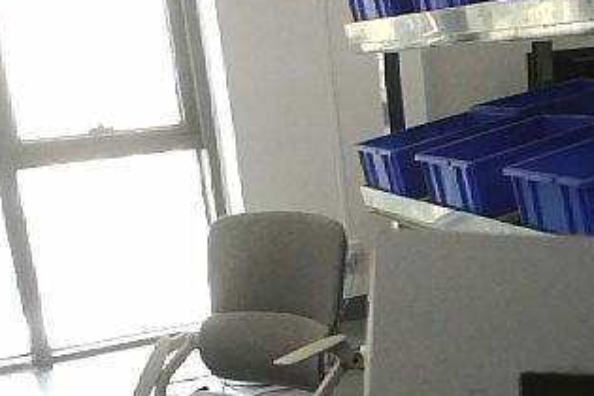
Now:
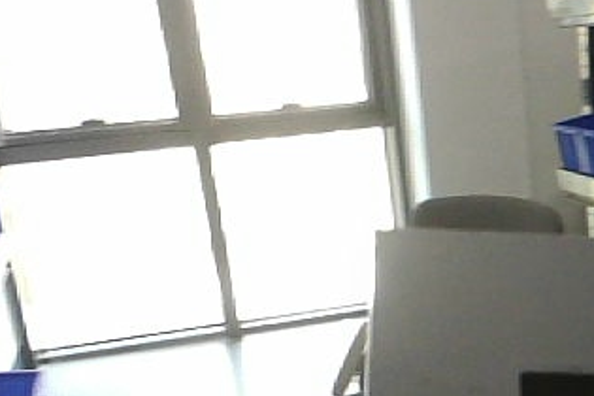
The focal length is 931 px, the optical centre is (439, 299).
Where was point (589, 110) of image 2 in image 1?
[388, 130]
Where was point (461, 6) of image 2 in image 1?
[266, 32]
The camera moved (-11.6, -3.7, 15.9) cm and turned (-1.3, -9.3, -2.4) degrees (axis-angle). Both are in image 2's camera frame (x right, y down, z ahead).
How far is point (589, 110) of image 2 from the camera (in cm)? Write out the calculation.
In image 1: (388, 130)
Lens distortion: small
Corrected for the turn = (388, 130) rotated by (1.3, 9.3, 2.4) degrees = (547, 108)
Parallax in x = 547 - 589 = -42 px
Pixels from centre = 547 - 439 = 108 px
Depth = (focal length × move right - pixels from centre × move ahead) / parallax = (931 × (-11.6) - 108 × 15.9) / (-42) = (-10799.6 - 1717.2) / (-42) = -12516.8 / (-42) = 298.0 cm
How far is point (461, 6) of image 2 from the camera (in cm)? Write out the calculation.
In image 1: (266, 32)
Lens distortion: small
Corrected for the turn = (266, 32) rotated by (1.3, 9.3, 2.4) degrees = (430, 10)
Parallax in x = 430 - 461 = -31 px
Pixels from centre = 430 - 439 = -9 px
Depth = (focal length × move right - pixels from centre × move ahead) / parallax = (931 × (-11.6) - (-9) × 15.9) / (-31) = (-10799.6 - (-143.1)) / (-31) = -10656.5 / (-31) = 343.8 cm
